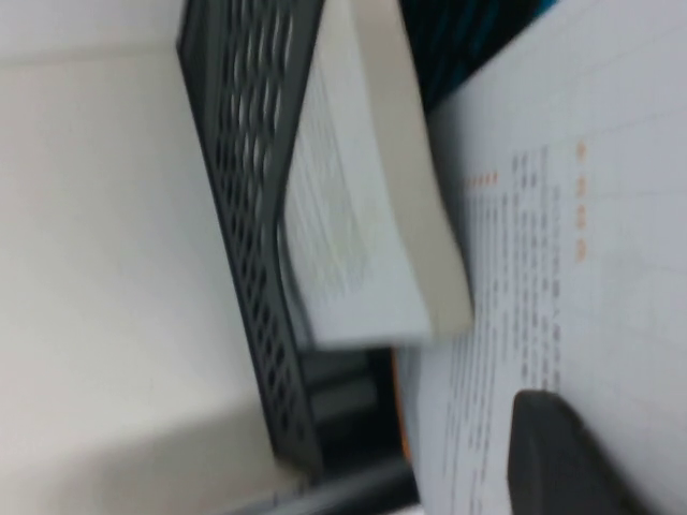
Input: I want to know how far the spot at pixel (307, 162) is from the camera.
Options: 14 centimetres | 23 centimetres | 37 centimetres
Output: 23 centimetres
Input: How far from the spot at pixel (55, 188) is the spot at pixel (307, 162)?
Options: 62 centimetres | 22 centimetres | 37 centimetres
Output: 22 centimetres
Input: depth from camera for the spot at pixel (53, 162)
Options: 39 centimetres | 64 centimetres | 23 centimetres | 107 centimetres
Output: 39 centimetres
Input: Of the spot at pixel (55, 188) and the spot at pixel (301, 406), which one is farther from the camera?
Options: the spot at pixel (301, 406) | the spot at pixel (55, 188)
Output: the spot at pixel (55, 188)
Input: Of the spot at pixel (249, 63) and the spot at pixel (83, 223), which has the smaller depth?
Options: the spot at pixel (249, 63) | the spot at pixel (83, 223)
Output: the spot at pixel (249, 63)
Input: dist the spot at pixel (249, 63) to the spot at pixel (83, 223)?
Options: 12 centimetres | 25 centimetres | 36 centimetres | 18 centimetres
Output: 18 centimetres
